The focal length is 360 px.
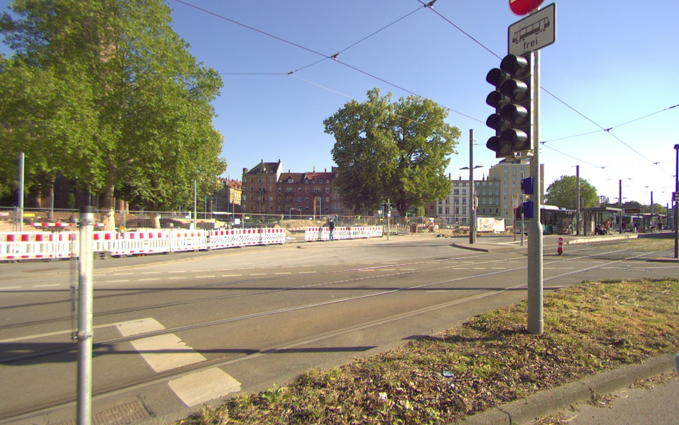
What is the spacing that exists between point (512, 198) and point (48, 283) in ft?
91.4

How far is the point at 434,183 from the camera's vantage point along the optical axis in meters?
56.6

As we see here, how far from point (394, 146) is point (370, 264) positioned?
41354 mm

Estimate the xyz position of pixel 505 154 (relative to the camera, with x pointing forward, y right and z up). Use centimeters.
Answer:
(443, 207, 68)

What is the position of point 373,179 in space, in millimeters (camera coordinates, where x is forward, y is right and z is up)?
(52487, 5005, 4697)

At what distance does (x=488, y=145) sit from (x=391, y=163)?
46344 millimetres

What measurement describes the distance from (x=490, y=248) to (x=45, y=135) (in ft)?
89.3

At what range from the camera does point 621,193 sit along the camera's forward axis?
48.5 metres

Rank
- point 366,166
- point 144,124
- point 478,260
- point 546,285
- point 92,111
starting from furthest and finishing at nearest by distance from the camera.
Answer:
point 366,166 → point 144,124 → point 92,111 → point 478,260 → point 546,285

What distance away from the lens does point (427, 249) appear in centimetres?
1795

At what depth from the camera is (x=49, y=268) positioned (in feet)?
33.8

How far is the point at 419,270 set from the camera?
34.0 feet

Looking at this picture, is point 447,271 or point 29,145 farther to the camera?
point 29,145

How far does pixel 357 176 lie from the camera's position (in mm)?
52912

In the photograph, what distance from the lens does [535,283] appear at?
8324 mm

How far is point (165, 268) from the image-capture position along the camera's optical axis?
11.1 metres

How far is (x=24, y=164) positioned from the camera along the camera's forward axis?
2424 centimetres

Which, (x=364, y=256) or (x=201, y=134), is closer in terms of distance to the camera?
(x=364, y=256)

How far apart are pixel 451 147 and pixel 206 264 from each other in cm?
5521

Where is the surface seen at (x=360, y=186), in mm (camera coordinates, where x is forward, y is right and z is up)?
(52565, 3015, 3652)

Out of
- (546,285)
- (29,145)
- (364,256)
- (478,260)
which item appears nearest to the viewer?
(546,285)

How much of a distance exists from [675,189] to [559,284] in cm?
1592

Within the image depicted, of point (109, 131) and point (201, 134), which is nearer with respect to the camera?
point (109, 131)
